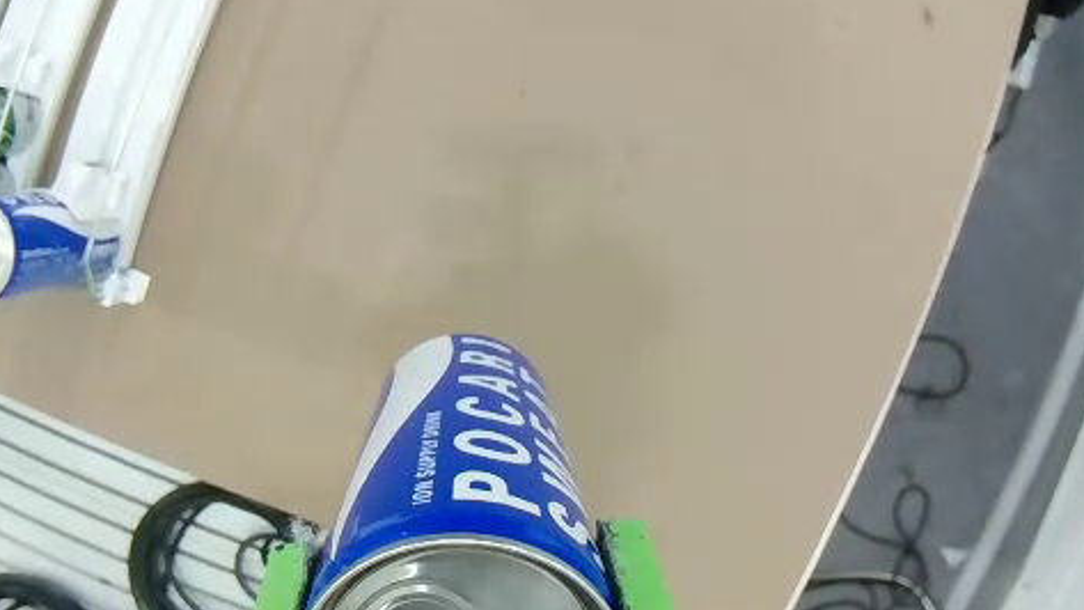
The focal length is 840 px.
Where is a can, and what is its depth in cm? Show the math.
Pixel: (461, 567)
Opposite edges: (317, 569), (608, 569)
Apparent size = 608 − 317 = 291 px
Actual size ≈ 4.2 cm
Distance = focal length × actual size ÷ apparent size = 840 × 4.2 ÷ 291 = 12.1 cm
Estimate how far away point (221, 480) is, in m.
0.506
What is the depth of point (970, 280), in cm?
152.6
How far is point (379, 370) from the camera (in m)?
0.500
